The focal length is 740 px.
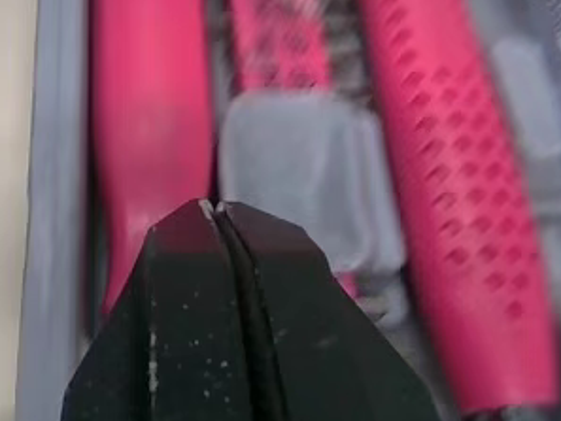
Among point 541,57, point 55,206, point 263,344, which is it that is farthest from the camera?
point 541,57

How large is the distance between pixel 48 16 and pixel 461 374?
0.299 ft

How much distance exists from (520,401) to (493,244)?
0.02 metres

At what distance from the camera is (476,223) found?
4.87 inches

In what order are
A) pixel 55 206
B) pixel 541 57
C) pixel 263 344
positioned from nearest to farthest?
pixel 263 344 → pixel 55 206 → pixel 541 57

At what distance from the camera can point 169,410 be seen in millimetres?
59

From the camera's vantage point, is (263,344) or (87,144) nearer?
(263,344)

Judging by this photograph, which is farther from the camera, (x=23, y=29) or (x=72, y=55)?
(x=23, y=29)

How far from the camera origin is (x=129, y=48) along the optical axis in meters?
0.12

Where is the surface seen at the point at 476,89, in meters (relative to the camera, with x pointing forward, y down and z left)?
(0.134, -0.021, -0.033)

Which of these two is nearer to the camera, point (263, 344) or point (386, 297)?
point (263, 344)

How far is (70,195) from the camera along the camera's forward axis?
114mm

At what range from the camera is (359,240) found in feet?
0.40

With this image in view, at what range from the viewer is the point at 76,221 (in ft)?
0.37

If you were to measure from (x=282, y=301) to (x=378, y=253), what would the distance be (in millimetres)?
54

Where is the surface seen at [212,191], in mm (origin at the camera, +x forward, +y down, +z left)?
(123, -3, 11)

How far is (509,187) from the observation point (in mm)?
127

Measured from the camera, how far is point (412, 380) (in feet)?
0.22

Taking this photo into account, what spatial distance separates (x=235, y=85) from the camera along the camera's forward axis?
0.13 metres

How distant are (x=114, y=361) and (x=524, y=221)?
0.08 m

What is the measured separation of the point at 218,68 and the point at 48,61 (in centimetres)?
3.1

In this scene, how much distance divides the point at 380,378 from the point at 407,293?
0.06 meters

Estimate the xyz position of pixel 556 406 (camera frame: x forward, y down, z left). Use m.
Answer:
(0.119, 0.029, -0.040)
